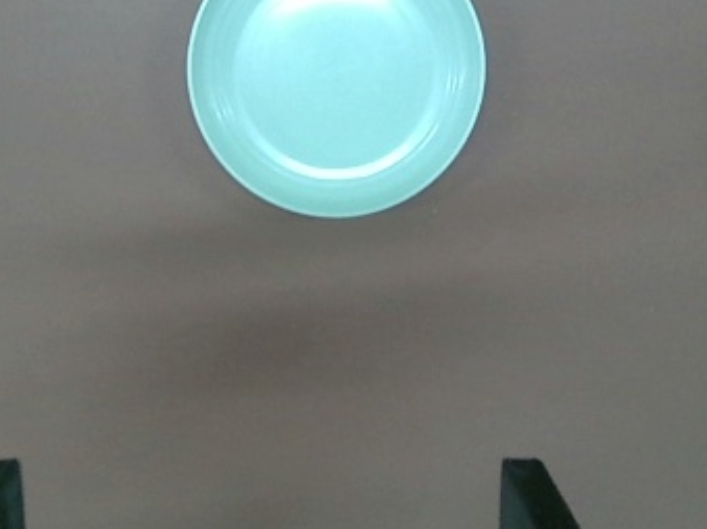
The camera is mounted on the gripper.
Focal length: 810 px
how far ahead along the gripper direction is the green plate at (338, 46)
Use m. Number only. 0.398
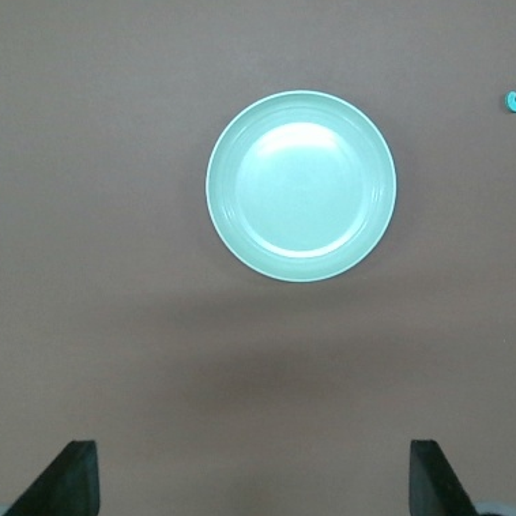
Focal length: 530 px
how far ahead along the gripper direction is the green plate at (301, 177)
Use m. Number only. 0.411
